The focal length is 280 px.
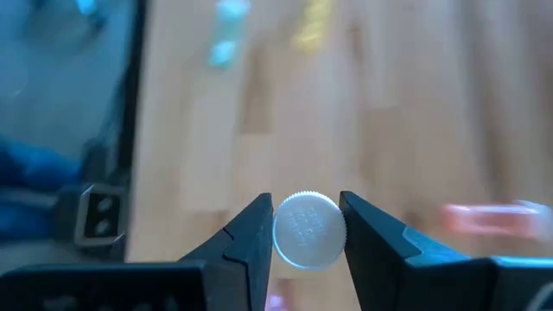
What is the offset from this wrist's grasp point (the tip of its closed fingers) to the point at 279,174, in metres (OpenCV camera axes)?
(-0.013, -0.003, 0.140)

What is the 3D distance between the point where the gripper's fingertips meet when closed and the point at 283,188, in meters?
0.14

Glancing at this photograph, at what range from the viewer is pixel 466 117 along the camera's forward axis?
0.24m

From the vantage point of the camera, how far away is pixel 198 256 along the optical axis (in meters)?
0.06

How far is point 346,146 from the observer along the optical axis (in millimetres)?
247

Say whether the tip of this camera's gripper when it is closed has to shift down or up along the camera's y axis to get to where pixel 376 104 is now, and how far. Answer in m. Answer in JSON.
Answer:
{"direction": "up", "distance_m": 0.065}

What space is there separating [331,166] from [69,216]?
0.21 metres

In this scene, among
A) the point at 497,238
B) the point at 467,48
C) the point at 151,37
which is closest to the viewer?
the point at 497,238

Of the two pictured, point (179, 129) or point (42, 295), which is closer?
point (42, 295)

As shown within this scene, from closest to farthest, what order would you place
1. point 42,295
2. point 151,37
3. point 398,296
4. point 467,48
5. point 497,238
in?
point 42,295 → point 398,296 → point 497,238 → point 467,48 → point 151,37

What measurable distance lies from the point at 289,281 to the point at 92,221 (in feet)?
0.53

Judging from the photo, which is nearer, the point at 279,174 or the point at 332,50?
the point at 279,174

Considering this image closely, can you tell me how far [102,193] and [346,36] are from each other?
259mm

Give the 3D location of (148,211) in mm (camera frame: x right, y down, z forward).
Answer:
(-123, 50, 255)

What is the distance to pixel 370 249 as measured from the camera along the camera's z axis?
2.98 inches

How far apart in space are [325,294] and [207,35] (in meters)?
0.27

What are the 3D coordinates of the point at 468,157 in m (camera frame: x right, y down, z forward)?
(0.156, 0.001, 0.233)

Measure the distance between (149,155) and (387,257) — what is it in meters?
0.25

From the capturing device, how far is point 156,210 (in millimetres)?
254

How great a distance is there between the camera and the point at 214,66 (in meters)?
0.28

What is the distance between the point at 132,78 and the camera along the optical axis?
28.7 centimetres

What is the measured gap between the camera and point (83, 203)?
0.688ft

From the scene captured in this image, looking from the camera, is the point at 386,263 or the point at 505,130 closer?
the point at 386,263

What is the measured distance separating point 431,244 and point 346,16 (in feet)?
0.87

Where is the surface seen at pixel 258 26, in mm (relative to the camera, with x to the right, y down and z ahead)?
(-24, -133, 284)

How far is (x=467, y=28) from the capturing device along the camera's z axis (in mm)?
258

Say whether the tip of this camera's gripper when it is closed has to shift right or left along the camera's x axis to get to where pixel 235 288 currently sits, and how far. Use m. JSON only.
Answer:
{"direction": "left", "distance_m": 0.019}
